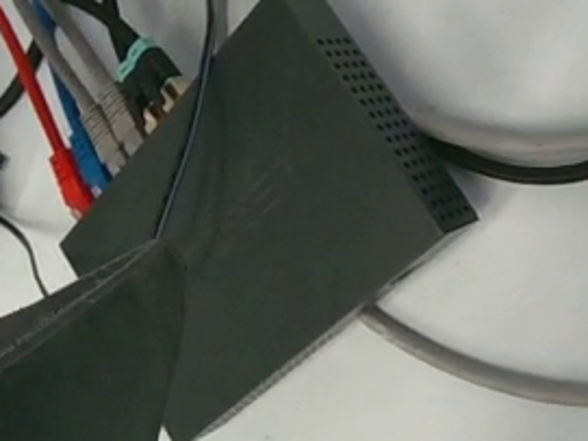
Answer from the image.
Query: quick check: the point at (81, 211) or the point at (402, 33) closer to cam?
Result: point at (402, 33)
Query: distance from the point at (402, 33) to the point at (541, 155)? Report lengths in centimetres. Round it. Number only.
Result: 7
Query: How long would a straight line from the point at (81, 211) to the point at (398, 161) be? Report lengths in centimetres. Round it. Number only.
Result: 16
Query: Give me the range from the camera to the point at (289, 105). Report lengths in centimetres. Round it. Number only.
Result: 28
Query: The point at (439, 79): more than 10 cm from the lens or not? Reply YES or NO.
Result: YES
